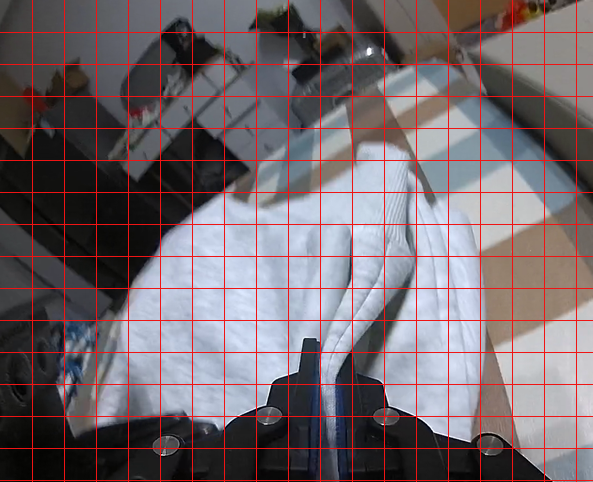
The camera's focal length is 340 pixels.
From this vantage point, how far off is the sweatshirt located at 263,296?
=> 0.175m.
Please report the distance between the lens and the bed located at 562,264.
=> 0.139m.
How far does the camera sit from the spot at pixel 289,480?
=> 0.064m.
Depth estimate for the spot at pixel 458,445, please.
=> 0.065m.
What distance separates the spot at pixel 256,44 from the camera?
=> 1.708m.
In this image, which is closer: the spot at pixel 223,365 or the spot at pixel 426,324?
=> The spot at pixel 426,324.
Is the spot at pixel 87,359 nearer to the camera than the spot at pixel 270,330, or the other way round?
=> The spot at pixel 270,330.
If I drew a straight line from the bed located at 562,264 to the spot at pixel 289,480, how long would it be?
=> 0.169m.
